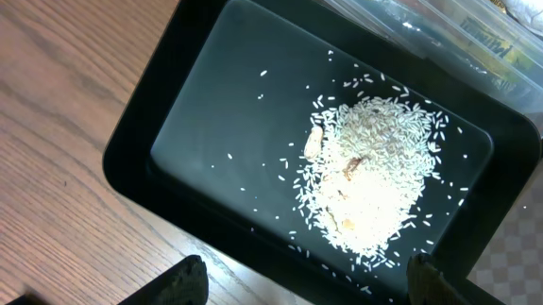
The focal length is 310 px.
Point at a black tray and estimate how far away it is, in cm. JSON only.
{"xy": [171, 169], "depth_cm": 25.9}
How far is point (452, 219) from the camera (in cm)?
25.0
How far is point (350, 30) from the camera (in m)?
0.220
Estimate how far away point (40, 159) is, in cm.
26.7
